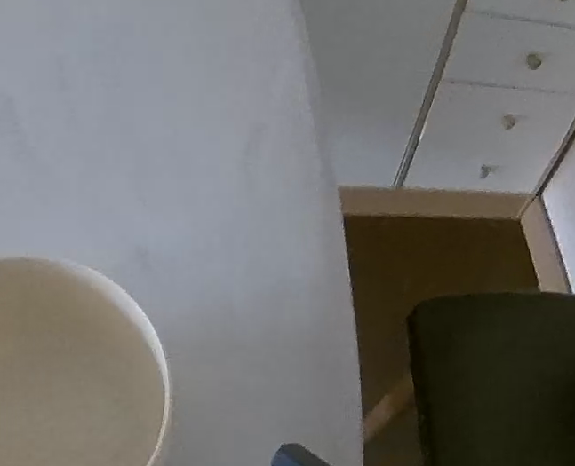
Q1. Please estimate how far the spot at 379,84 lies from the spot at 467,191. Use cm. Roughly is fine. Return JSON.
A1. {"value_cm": 35}

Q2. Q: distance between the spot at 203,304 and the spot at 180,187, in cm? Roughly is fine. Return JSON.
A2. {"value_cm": 7}

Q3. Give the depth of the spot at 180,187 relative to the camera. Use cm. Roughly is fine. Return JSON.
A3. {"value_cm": 33}

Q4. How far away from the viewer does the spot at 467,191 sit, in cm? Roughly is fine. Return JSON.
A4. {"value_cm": 126}

